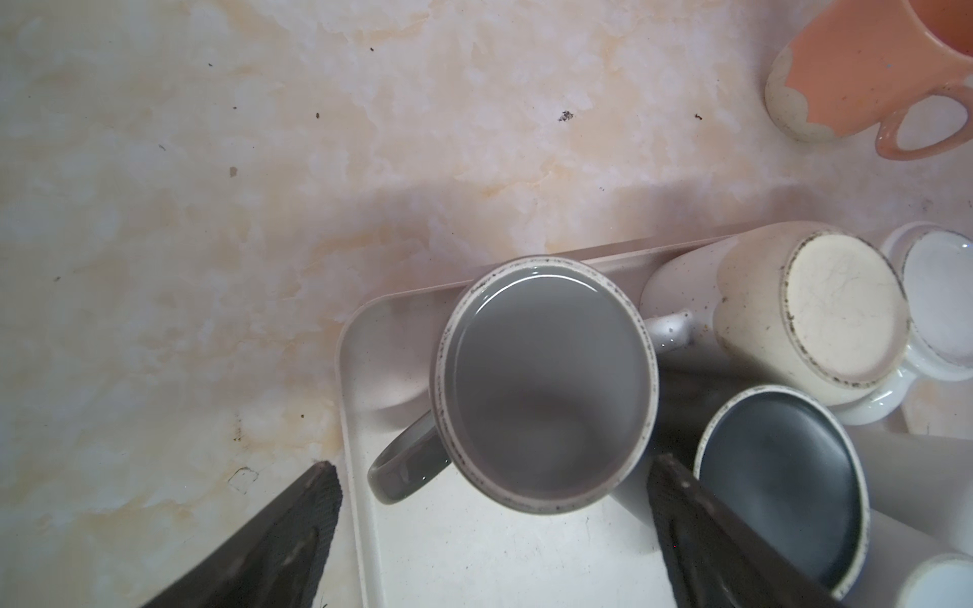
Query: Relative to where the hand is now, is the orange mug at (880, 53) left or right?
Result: right
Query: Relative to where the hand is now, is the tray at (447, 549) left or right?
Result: left
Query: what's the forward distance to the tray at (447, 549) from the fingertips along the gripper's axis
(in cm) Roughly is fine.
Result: around 5 centimeters
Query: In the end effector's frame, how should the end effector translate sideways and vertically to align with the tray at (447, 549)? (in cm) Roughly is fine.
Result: 2 centimeters left / 13 centimeters down
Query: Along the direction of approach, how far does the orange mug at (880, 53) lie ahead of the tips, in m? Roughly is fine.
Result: around 0.19 meters
